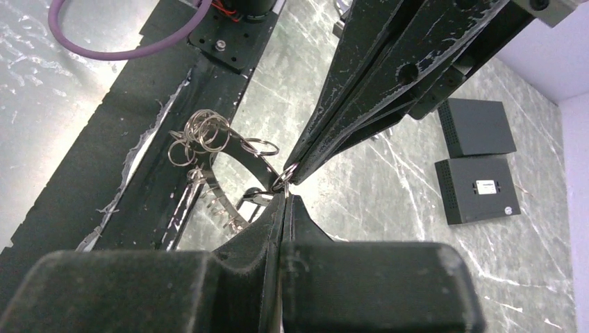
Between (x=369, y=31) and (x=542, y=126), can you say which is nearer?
(x=369, y=31)

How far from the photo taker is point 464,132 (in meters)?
0.496

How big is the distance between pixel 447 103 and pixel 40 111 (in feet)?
1.755

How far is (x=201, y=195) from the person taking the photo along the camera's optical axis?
12.33 inches

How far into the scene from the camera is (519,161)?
593 mm

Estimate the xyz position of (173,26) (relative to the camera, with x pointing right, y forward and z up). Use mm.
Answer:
(-143, 339, 157)

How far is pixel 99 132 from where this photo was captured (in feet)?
0.925

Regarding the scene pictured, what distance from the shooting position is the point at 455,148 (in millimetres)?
493

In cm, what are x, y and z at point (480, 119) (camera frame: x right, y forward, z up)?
(31.6, 52.4, 8.0)

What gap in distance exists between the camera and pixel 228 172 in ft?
1.090

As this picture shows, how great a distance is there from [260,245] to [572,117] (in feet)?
3.026

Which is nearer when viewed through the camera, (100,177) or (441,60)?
(441,60)

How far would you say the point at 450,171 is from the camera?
45.8 centimetres

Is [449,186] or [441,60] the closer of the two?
[441,60]

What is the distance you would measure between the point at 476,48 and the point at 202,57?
29.4cm

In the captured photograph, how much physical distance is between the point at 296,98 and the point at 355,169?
124mm

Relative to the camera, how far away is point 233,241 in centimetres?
9.0
